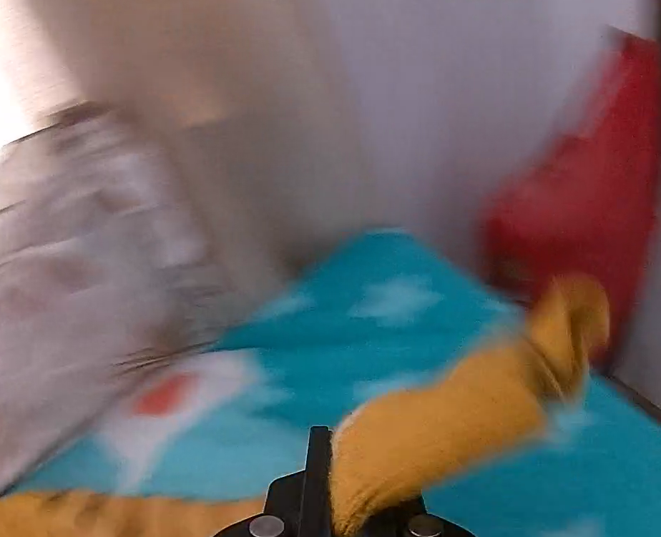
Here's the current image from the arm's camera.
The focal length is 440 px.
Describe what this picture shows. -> A blurry view of a turquoise patterned fabric surface with a mustard-yellow cloth item near a black gripper, a red item on the right and a pale patterned item on the left.
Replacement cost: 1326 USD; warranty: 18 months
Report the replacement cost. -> The replacement cost is 1326 USD.
Check: the surface at (x=247, y=23) nearer than 17 centimetres to camera? True or false? -> false
what depth is the point at (x=628, y=488) at
Measure in cm. Leave out the unit. -> 21.9
what is distance of the red bag at (x=591, y=188) to the camera
Measure in cm. Leave out the unit. -> 44.0
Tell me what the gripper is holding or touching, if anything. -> The gripper is holding a mustard-yellow piece of cloth.
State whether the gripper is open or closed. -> Closed on a yellow cloth
